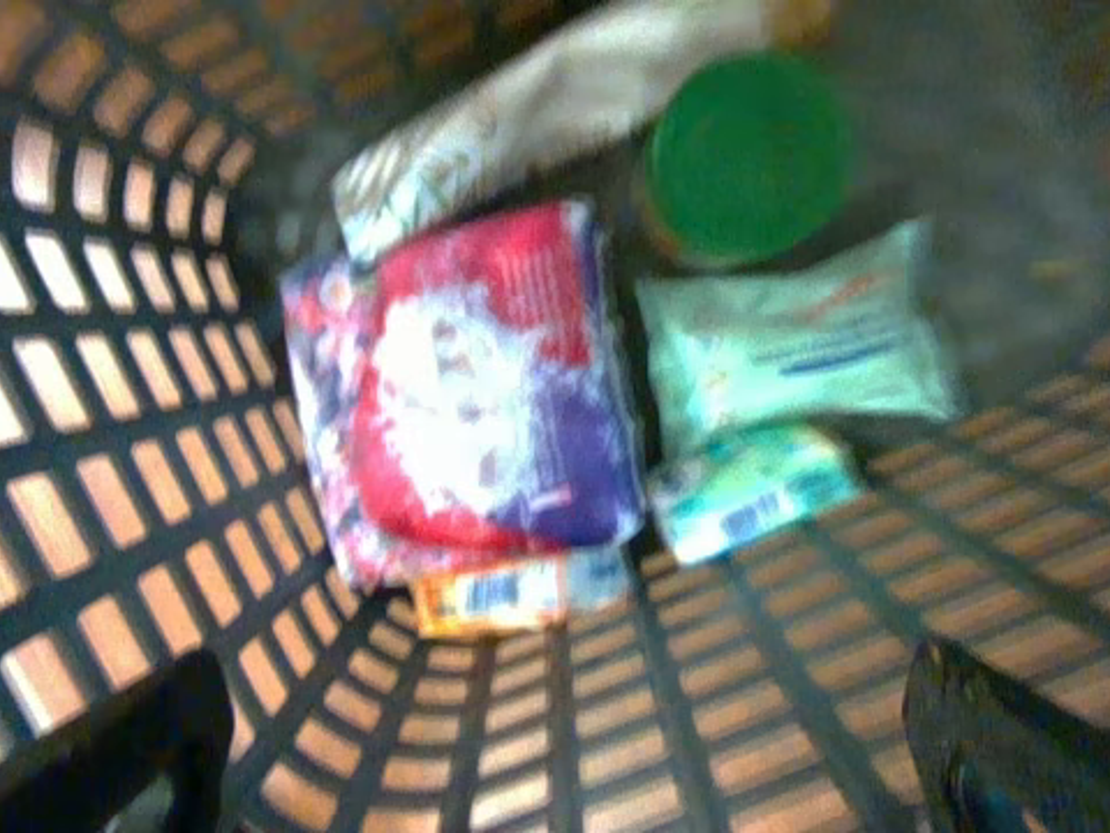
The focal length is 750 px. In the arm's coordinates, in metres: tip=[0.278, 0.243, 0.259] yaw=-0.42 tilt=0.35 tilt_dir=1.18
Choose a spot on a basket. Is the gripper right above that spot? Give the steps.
Basket: at (95, 142)
Where the gripper would land: (576, 452)
Error right in the image ~ -0.155 m
Error up in the image ~ 0.105 m
Image right, in the arm's axes = (cos(yaw), sin(yaw)) = (cos(-0.42), sin(-0.42)) = (0.913, -0.408)
Image up, in the arm's axes = (-sin(yaw), cos(yaw)) = (0.408, 0.913)
Move = error right * image right + error up * image up = -0.155 * (0.913, -0.408) + 0.105 * (0.408, 0.913) = (-0.099, 0.159) m
Goal = tip + move = (0.278, 0.243) + (-0.099, 0.159) = (0.179, 0.402) m
Length of the move = sqrt((-0.099)**2 + 0.159**2) = 0.187 m
Lined up (within 0.02 m)? 0.187 >= 0.02, so no
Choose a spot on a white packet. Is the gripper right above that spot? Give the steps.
White packet: at (567, 100)
Where the gripper would land: (576, 452)
Error right in the image ~ -0.005 m
Error up in the image ~ 0.137 m
Image right, in the arm's axes = (cos(yaw), sin(yaw)) = (cos(-0.42), sin(-0.42)) = (0.913, -0.408)
Image up, in the arm's axes = (-sin(yaw), cos(yaw)) = (0.408, 0.913)
Move = error right * image right + error up * image up = -0.005 * (0.913, -0.408) + 0.137 * (0.408, 0.913) = (0.051, 0.127) m
Goal = tip + move = (0.278, 0.243) + (0.051, 0.127) = (0.329, 0.370) m
Length of the move = sqrt(0.051**2 + 0.127**2) = 0.137 m
Lined up (within 0.02 m)? 0.137 >= 0.02, so no
